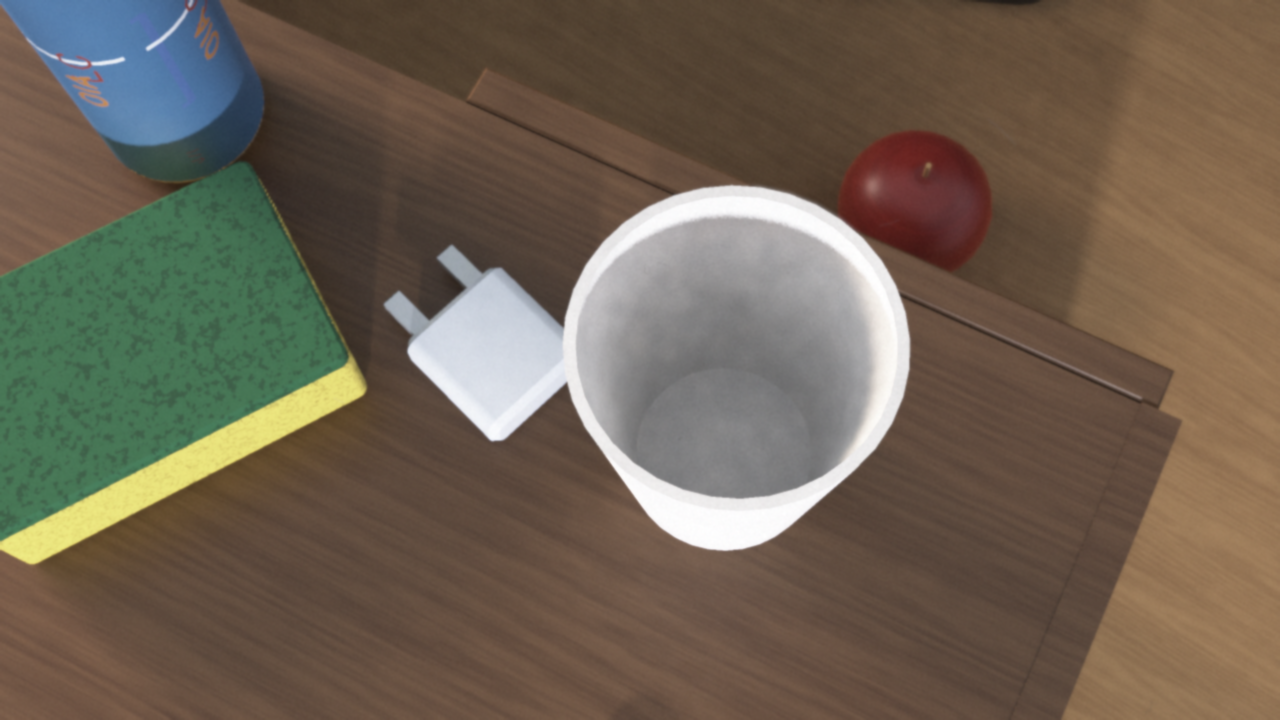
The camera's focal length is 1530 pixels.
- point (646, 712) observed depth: 0.437 m
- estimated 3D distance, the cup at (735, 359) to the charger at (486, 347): 0.075 m
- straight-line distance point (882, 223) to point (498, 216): 0.268 m
